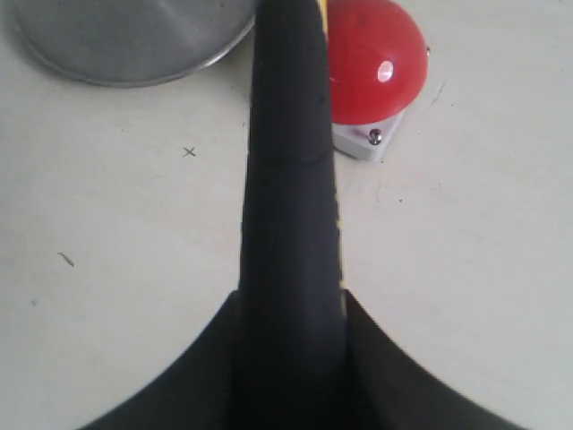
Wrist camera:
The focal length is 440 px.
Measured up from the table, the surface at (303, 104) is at 200 mm.
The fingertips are 158 mm off the table.
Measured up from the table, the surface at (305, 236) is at 202 mm.
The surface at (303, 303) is 203 mm above the table.
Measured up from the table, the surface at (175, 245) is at 0 mm.
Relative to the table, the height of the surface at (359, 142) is 26 mm.
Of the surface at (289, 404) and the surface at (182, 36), the surface at (289, 404) is higher.
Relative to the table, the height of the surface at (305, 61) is 199 mm.
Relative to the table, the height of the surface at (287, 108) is 201 mm.
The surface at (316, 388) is 202 mm above the table.
